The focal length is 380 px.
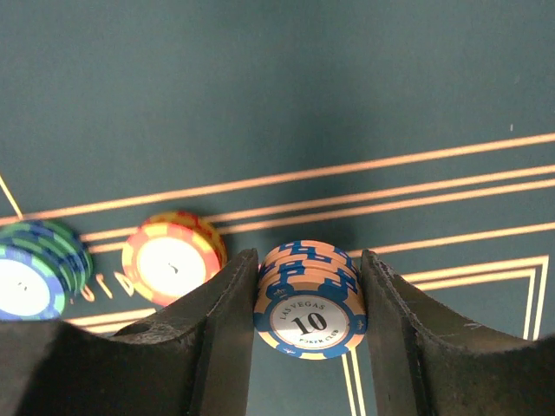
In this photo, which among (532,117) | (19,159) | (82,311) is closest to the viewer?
(532,117)

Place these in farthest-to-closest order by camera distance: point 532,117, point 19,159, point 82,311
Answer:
point 82,311 > point 19,159 > point 532,117

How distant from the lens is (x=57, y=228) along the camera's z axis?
0.17 meters

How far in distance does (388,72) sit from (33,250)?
153mm

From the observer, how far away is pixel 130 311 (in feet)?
0.61

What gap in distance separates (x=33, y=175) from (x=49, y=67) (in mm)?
44

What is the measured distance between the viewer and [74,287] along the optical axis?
0.551ft

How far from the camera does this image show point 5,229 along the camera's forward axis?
0.17m

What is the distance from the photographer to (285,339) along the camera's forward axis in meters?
0.13

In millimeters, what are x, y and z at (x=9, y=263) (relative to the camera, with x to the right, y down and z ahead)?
(-104, 22, 157)

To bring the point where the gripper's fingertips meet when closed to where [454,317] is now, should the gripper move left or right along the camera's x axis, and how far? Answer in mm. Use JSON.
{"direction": "right", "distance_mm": 27}

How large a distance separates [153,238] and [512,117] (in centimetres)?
14.5

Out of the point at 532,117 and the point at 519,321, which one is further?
the point at 519,321

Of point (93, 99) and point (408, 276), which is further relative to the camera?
point (408, 276)

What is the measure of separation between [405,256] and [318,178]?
5.3 cm

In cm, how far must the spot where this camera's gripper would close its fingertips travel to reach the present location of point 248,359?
3.9

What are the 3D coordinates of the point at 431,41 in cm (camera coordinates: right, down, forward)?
(5.3, -5.8, 12.5)

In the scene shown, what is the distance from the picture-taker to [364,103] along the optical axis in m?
0.14

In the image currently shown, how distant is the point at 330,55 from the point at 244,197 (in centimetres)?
6.3

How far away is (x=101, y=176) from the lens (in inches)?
6.15

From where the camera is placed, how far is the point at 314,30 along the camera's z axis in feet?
0.42

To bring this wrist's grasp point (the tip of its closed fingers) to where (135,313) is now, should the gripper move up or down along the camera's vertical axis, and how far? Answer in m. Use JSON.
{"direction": "down", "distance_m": 0.022}

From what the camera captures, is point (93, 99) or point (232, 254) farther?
point (232, 254)

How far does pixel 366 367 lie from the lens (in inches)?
7.52

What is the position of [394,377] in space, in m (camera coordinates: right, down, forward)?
(0.029, 0.042, 0.089)

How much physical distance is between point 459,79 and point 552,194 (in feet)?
0.21

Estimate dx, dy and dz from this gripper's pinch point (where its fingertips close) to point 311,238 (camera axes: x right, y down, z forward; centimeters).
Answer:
(0.2, -1.5, 1.4)
